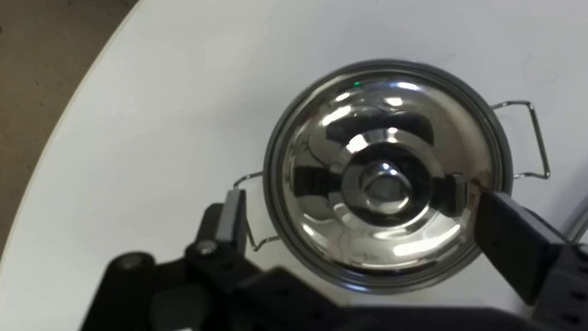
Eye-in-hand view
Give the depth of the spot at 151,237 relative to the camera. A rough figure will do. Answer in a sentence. The spot at 151,237 lies at roughly 238 millimetres from the camera.
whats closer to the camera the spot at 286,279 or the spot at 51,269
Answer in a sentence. Of the spot at 286,279 and the spot at 51,269, the lower depth value goes to the spot at 286,279.
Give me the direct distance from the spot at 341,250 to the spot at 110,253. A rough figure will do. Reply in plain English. Straight-line distance, the spot at 341,250 to the spot at 110,253: 144 millimetres.
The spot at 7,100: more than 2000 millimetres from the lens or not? No
